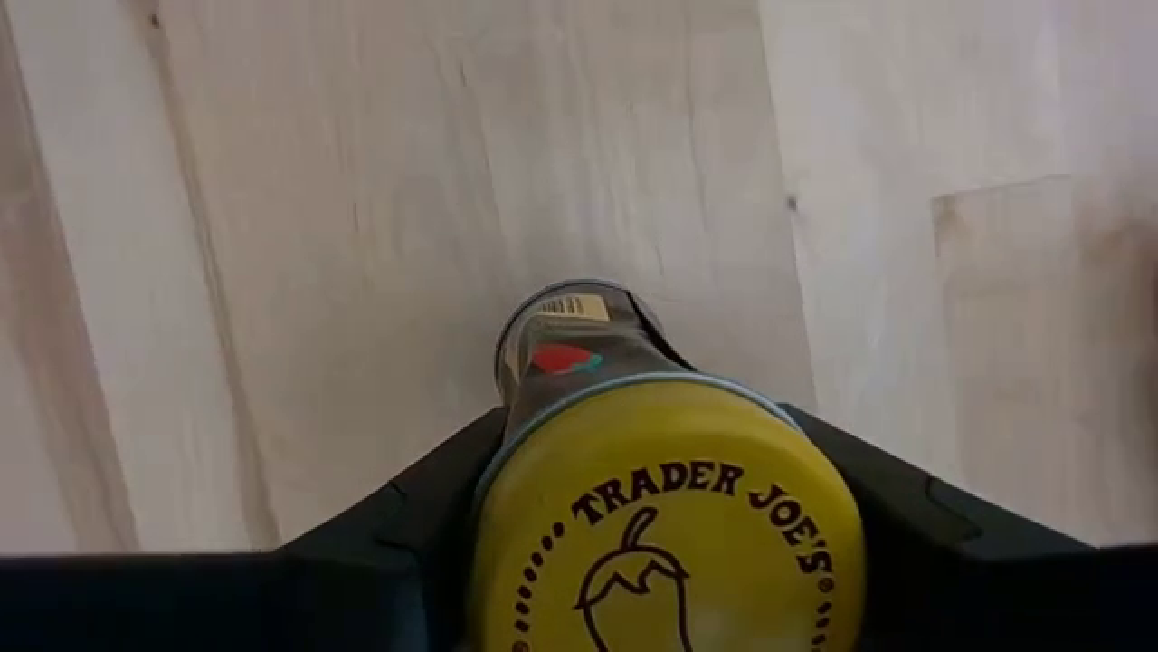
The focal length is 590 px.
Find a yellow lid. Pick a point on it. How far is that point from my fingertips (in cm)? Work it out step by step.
Where the fingertips would meet: pixel (636, 428), depth: about 10.9 cm
Yellow lid: pixel (670, 522), depth: about 6.7 cm
Ahead = object depth - fingertip depth = 6.7 - 10.9 = -4.2 cm
Right of the fingertips: about 0.0 cm
Down from the fingertips: about 0.4 cm
Distance = sqrt(ahead^2 + right^2 + down^2) = sqrt((-4.2)^2 + 0.0^2 + 0.4^2) = 4.2 cm
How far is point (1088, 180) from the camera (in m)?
0.19
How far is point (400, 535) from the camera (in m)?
0.06
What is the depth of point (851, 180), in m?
0.19
